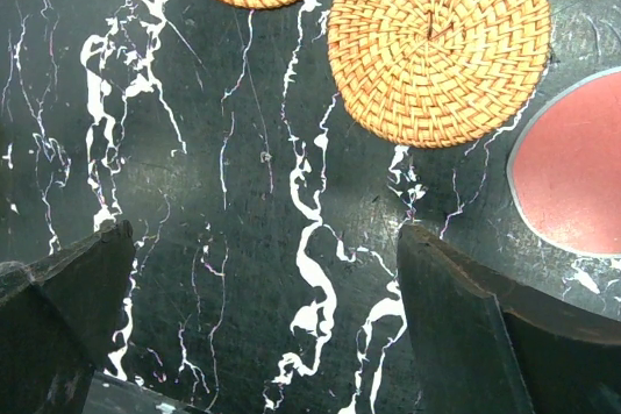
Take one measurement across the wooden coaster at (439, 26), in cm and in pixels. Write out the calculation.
Physical span ≈ 9.6 cm
Opposite edges: (328, 34), (549, 34)
Span in the image = 549 - 328 = 221 px
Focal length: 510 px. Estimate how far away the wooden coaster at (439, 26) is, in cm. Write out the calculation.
Depth = focal length * physical span / span in the image = 510 * 9.6 / 221 = 22.2 cm
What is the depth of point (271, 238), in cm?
27.5
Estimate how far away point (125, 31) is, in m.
0.287
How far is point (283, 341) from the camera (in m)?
0.282
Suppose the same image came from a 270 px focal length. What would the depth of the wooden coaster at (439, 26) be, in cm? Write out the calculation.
Depth = focal length * physical span / span in the image = 270 * 9.6 / 221 = 11.7 cm
